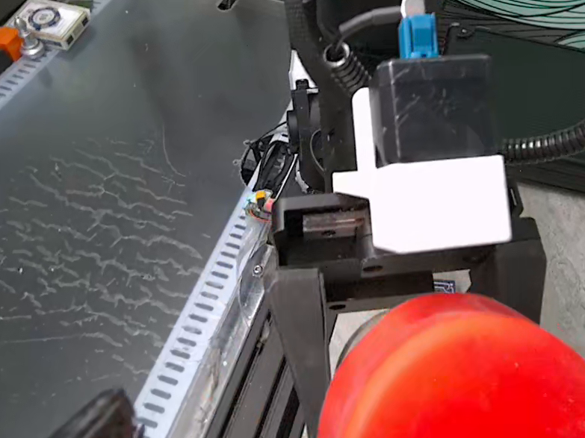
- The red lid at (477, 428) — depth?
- 0.096 m
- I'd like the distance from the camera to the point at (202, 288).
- 0.544 m
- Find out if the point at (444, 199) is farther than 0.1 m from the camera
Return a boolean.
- true
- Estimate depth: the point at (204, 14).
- 0.779 m
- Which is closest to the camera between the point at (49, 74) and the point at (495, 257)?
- the point at (495, 257)
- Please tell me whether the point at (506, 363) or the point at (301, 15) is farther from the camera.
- the point at (301, 15)
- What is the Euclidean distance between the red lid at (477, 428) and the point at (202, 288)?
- 0.464 m
